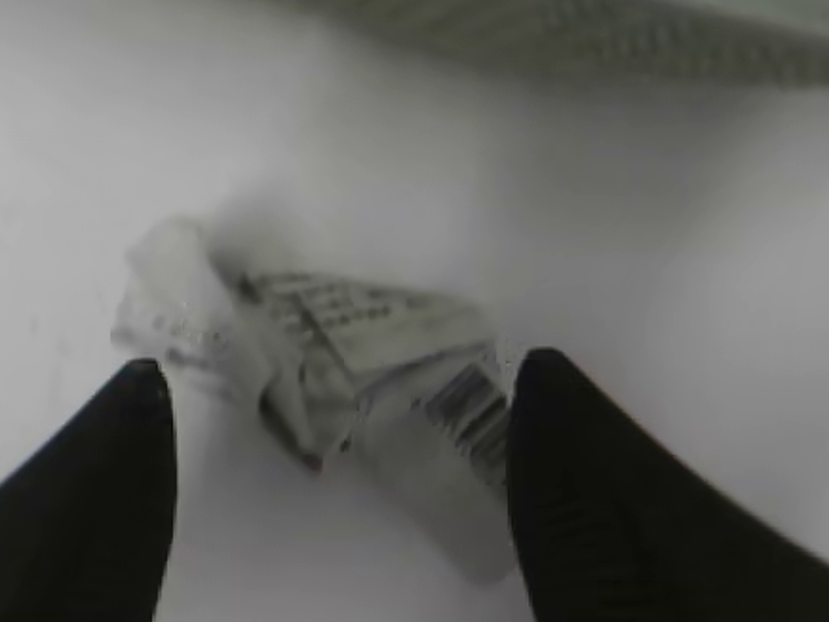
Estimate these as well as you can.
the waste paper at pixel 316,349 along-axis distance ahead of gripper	3.2 centimeters
